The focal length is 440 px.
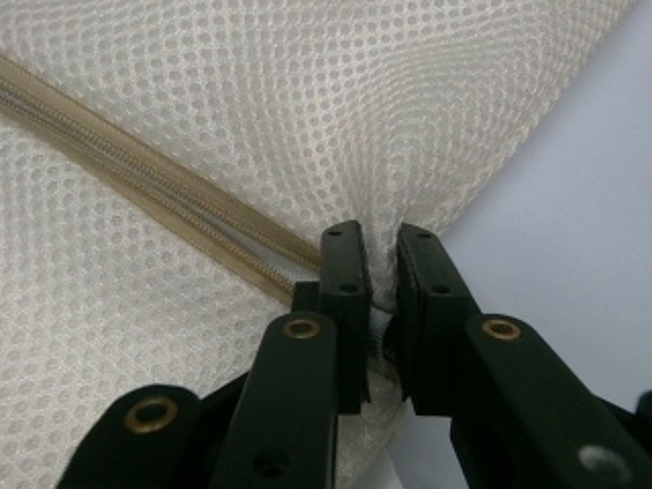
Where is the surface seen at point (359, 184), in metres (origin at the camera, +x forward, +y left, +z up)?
(0.103, -0.008, 0.014)

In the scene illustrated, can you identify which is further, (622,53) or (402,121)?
(622,53)

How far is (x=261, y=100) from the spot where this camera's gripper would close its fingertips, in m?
0.05

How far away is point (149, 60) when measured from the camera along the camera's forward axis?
120 millimetres

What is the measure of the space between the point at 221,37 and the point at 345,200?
68 mm

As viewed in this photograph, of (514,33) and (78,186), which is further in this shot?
(514,33)

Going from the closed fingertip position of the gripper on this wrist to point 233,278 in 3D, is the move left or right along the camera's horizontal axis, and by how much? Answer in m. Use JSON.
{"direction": "left", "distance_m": 0.032}

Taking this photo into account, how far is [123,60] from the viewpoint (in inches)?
4.37

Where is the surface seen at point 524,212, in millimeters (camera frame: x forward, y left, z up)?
(136, -62, 10)

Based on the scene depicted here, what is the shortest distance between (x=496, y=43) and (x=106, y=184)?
0.12 metres

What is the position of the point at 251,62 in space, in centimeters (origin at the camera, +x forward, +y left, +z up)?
(12.1, 2.0, 5.0)

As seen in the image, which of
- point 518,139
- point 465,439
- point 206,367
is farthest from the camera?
point 518,139

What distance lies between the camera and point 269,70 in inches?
4.61

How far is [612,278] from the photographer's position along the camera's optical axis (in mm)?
130

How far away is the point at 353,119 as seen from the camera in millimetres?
111

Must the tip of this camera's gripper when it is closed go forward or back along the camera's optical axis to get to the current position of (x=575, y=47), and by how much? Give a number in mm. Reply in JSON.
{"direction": "forward", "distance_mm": 38}

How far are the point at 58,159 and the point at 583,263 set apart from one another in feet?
0.48

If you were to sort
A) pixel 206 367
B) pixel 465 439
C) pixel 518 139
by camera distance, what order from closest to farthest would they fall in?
pixel 465 439 < pixel 206 367 < pixel 518 139

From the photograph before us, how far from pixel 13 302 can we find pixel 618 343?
0.15m

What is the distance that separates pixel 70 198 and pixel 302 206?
52 millimetres

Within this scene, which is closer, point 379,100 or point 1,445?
point 1,445

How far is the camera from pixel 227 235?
0.10 m

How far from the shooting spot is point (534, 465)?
46 mm

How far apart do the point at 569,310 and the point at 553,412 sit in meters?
0.09

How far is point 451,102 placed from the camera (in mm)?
111

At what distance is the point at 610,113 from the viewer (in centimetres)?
15.4

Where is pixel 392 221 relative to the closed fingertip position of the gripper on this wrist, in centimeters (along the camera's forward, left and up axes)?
(-1.6, -0.3, 1.2)
